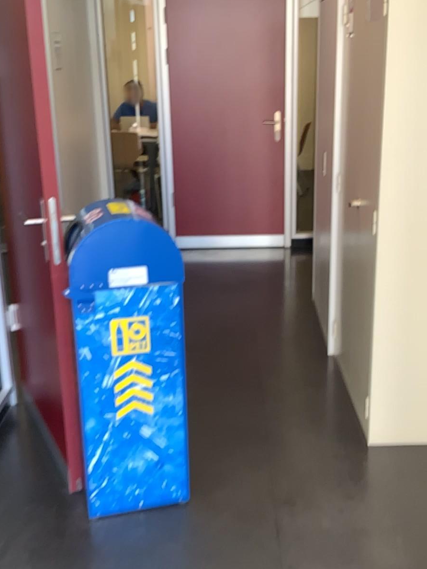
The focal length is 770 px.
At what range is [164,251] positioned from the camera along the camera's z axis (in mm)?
2562

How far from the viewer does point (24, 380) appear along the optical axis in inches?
128

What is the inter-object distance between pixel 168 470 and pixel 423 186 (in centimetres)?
142

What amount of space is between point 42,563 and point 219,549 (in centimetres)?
58

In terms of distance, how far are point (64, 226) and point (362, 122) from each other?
116cm

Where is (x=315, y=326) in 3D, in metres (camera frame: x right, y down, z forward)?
(0.62, 0.26, 4.66)

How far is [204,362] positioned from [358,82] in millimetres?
1889

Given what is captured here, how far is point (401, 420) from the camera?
316cm

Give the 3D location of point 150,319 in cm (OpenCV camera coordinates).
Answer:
(-21, 12, 258)

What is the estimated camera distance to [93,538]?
2.67 metres

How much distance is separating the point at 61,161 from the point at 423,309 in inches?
59.1

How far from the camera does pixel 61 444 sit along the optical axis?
2980mm

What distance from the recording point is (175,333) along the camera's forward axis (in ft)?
8.66

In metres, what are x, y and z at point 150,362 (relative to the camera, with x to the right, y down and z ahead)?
(-0.21, 0.27, 2.63)

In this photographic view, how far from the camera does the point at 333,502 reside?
2.83m

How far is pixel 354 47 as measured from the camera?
2793 millimetres

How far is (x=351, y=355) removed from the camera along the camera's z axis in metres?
3.48
